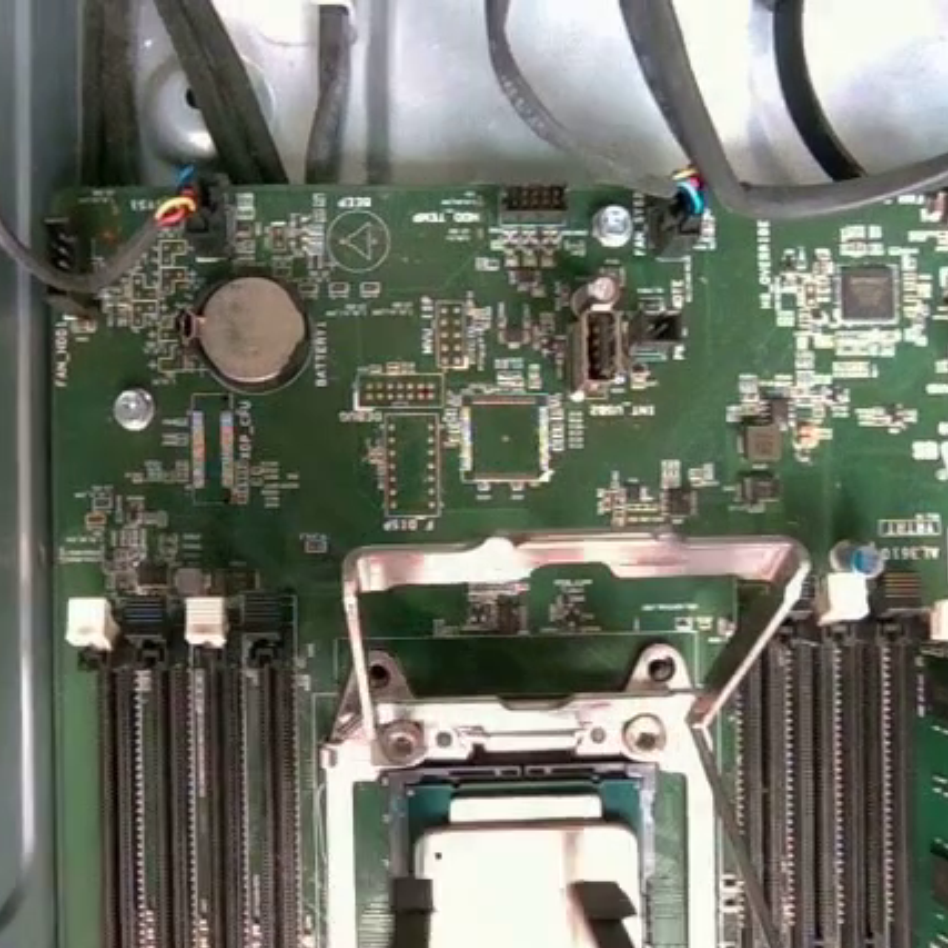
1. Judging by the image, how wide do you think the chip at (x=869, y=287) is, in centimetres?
1.1 cm
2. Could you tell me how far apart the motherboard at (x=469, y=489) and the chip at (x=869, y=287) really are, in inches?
3.6 in
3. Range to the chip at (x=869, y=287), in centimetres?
17.6 cm
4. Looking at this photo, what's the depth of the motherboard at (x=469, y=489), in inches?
6.8 in
